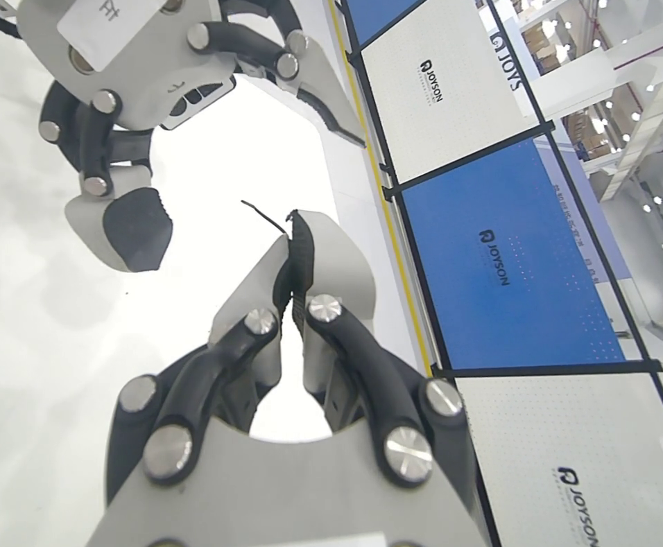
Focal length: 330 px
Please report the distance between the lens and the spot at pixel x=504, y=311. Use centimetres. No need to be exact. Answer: approx. 214 cm
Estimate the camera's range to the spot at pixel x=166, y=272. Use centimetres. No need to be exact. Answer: approx. 29 cm
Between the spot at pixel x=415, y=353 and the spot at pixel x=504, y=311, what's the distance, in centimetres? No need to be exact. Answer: approx. 61 cm
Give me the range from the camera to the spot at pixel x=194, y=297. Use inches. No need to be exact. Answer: approx. 12 in
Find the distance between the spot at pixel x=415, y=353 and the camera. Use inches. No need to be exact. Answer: approx. 85 in
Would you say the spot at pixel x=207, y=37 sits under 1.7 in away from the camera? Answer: no
